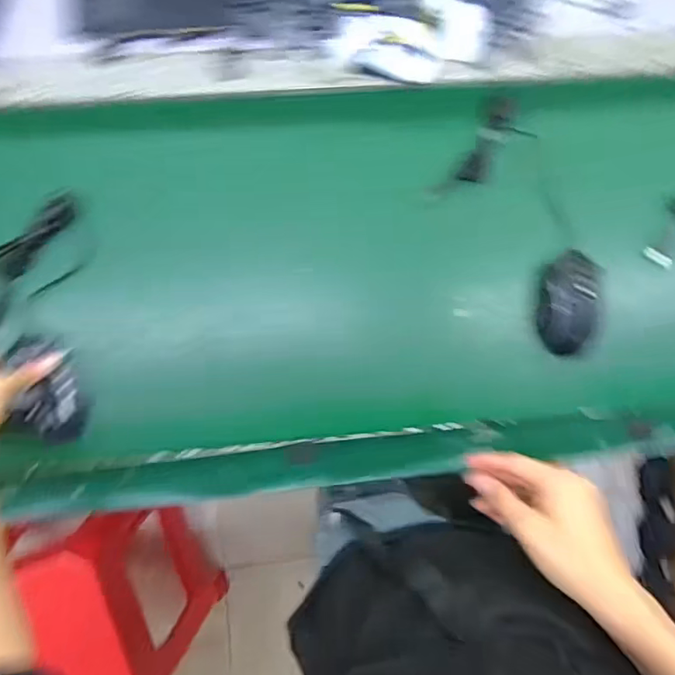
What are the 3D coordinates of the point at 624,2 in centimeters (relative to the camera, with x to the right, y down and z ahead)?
(34.6, -40.5, 61.2)

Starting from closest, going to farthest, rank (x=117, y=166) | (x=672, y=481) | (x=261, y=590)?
(x=117, y=166) → (x=672, y=481) → (x=261, y=590)

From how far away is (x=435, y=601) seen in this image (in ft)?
1.276

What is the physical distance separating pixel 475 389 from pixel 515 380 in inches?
1.89

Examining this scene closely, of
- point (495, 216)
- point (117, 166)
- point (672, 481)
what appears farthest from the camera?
point (672, 481)

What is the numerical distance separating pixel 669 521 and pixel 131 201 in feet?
3.962

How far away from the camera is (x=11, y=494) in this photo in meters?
0.548

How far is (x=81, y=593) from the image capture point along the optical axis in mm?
775

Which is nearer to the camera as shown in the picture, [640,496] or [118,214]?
[118,214]

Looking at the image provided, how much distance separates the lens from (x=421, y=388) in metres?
0.603

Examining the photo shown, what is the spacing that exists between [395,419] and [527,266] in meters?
0.230

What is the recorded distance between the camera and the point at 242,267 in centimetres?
55.4

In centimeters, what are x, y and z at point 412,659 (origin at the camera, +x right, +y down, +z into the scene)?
(5.0, 21.6, 37.0)

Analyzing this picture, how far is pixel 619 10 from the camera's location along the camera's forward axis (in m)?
0.611

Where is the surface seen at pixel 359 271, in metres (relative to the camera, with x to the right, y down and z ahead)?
(0.025, -0.075, 0.583)

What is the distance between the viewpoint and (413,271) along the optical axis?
1.938ft

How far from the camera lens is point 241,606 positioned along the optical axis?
4.240 feet

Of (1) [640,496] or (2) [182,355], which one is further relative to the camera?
(1) [640,496]

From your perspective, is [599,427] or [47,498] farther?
[599,427]

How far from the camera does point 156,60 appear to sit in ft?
1.906

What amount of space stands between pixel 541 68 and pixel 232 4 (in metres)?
0.376

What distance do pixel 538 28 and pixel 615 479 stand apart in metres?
0.938

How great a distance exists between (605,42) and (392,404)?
19.87 inches
